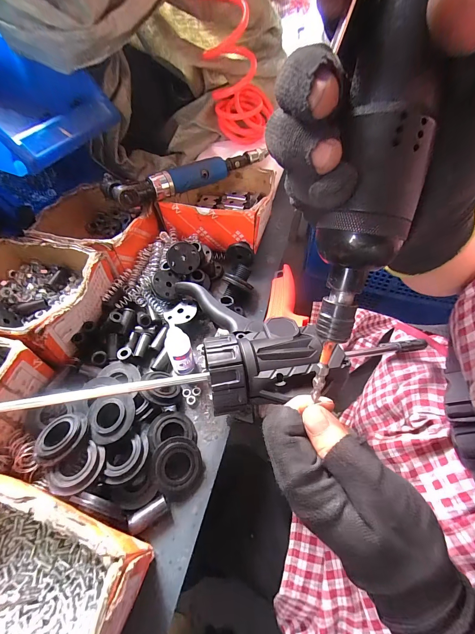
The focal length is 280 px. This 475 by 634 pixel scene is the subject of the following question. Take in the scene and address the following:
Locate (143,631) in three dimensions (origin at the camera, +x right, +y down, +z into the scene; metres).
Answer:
(-0.068, 0.226, 0.198)

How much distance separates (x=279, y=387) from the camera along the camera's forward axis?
0.223 meters

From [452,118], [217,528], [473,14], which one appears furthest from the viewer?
[217,528]

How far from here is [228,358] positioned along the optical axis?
22.2cm

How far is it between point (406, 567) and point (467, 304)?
0.582ft

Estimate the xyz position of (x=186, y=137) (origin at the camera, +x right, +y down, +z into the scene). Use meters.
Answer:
(-0.099, -0.343, 0.529)

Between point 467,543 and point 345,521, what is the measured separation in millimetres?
166

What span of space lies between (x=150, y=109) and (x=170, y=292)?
44.3 cm

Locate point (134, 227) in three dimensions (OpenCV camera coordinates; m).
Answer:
(-0.141, -0.122, 0.377)

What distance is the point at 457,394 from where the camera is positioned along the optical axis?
252mm

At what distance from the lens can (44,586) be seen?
0.674 feet

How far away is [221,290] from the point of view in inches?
15.90

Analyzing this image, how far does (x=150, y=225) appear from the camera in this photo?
16.29 inches

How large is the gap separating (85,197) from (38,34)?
19.3 centimetres

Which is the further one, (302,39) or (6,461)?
(302,39)

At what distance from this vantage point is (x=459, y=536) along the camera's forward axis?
221 mm

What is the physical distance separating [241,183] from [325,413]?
0.441m

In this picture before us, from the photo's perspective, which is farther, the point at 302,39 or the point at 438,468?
the point at 302,39

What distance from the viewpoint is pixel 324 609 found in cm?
25.3

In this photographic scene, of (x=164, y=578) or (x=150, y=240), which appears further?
(x=150, y=240)

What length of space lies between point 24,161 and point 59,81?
16.2 cm

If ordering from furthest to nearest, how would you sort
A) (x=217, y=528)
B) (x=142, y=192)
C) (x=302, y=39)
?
(x=302, y=39) > (x=142, y=192) > (x=217, y=528)

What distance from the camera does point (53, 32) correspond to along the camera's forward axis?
1.142ft
